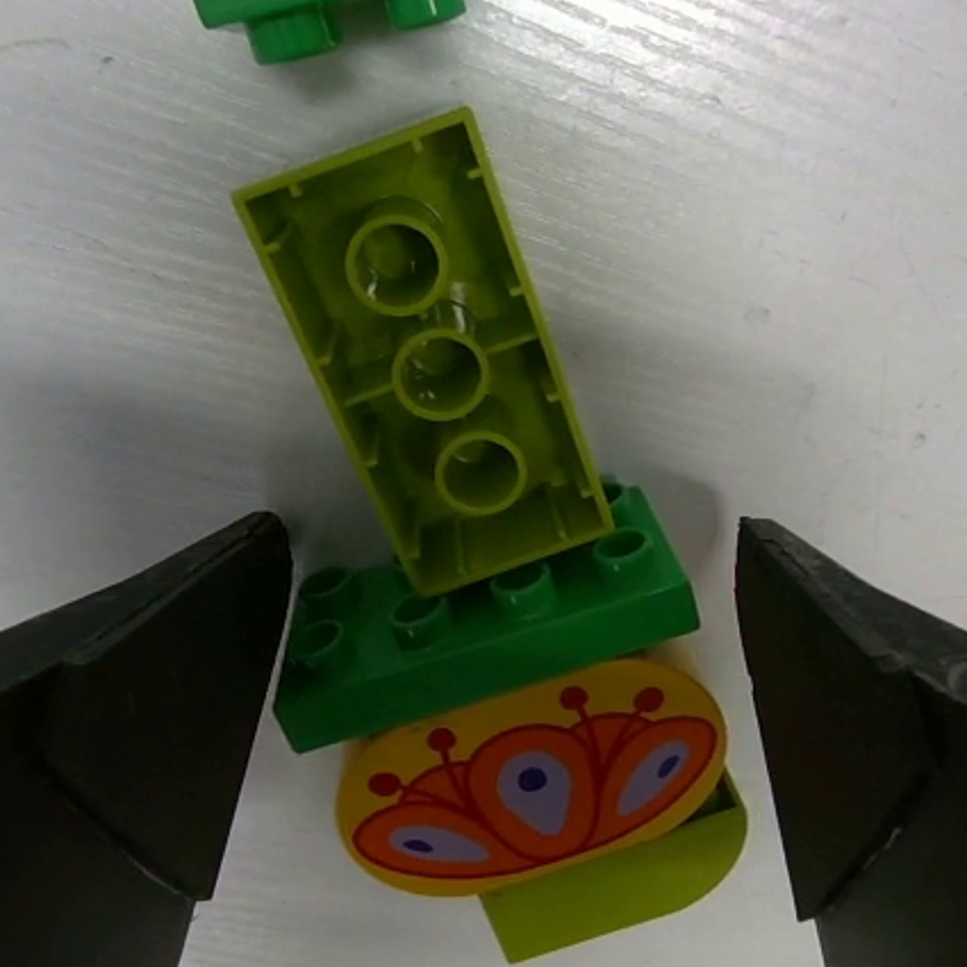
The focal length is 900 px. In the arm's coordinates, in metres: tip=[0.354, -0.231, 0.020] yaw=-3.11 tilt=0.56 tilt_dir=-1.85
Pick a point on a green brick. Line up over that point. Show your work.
Green brick: at (383, 244)
Going straight down, the gripper lands at: (508, 537)
Offset right in the image: about -0.017 m
Offset up in the image: about 0.051 m
Image right, in the arm's axes = (cos(yaw), sin(yaw)) = (cos(-3.11), sin(-3.11)) = (-1.000, -0.032)
Image up, in the arm's axes = (-sin(yaw), cos(yaw)) = (0.032, -1.000)
Move = offset right * image right + offset up * image up = -0.017 * (-1.000, -0.032) + 0.051 * (0.032, -1.000) = (0.019, -0.050) m
New position = tip + move = (0.354, -0.231) + (0.019, -0.050) = (0.373, -0.281) m
Distance to move = sqrt(0.019^2 + (-0.050)^2) = 0.053 m
Lined up before moving (within 0.02 m)? 0.053 >= 0.02, so no
